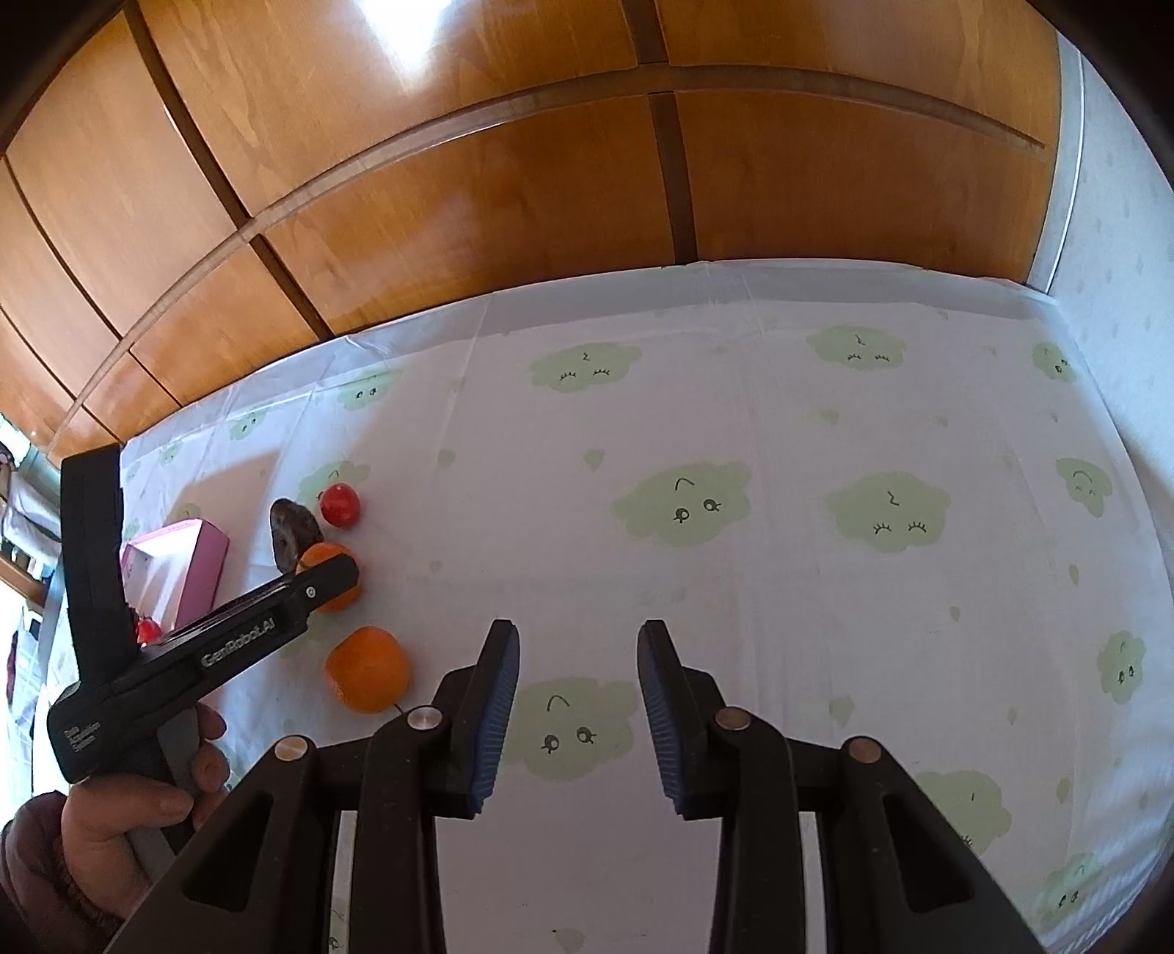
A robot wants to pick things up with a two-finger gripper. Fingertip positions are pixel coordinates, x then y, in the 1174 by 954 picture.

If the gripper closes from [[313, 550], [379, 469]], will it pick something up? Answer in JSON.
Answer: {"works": true}

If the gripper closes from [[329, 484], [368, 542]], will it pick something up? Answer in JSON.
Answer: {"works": true}

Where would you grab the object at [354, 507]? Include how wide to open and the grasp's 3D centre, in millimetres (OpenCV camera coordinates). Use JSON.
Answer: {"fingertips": [[327, 560], [367, 464]], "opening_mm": 70, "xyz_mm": [-147, -1, 260]}

